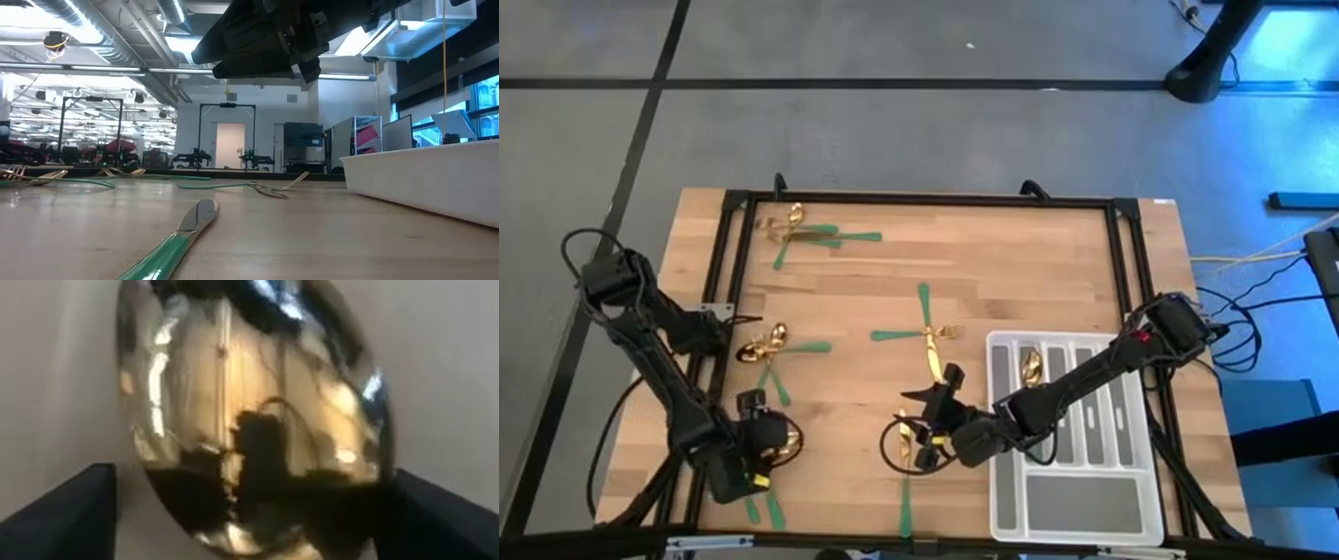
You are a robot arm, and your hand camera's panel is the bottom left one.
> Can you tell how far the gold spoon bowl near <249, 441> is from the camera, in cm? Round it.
9cm
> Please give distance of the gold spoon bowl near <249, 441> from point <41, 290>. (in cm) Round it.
5cm
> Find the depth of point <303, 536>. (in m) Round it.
0.10m
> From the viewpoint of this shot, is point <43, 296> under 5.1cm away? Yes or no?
no
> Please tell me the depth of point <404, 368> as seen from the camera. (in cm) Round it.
12cm
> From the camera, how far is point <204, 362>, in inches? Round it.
4in
